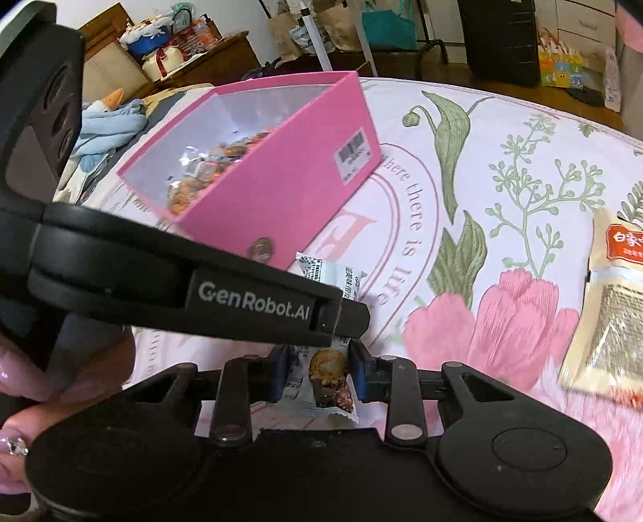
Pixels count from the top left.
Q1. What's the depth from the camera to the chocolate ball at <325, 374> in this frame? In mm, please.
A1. 126 mm.

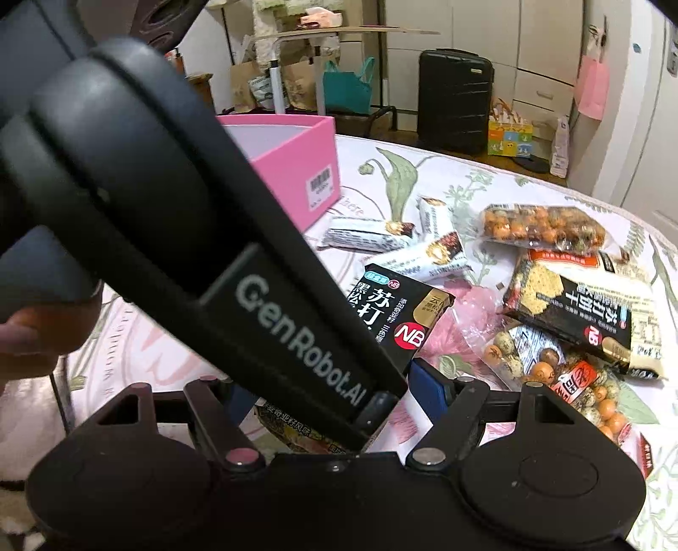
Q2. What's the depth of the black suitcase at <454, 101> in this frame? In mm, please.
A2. 1253 mm.

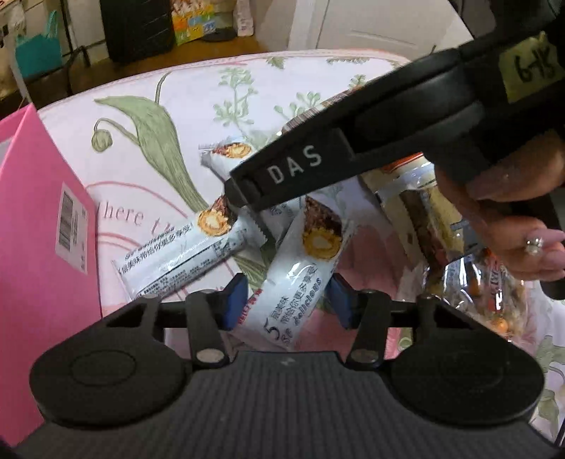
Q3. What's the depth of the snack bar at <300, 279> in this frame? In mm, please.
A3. 146 mm.

